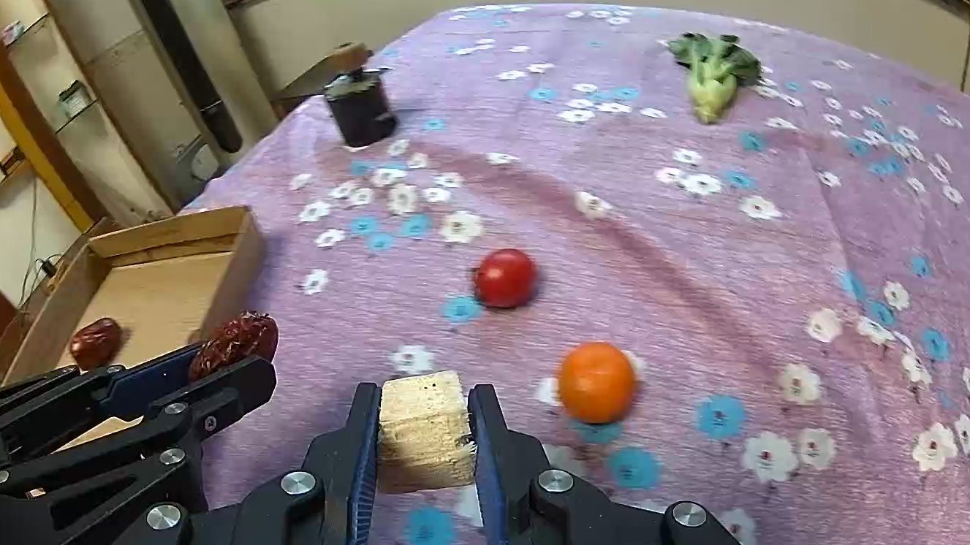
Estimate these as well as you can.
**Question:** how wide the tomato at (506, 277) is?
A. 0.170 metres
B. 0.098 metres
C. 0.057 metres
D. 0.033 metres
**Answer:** D

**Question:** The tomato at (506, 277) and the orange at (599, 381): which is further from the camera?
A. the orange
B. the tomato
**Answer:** B

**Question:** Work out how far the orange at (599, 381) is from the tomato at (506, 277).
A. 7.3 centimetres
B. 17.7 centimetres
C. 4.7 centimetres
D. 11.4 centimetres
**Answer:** A

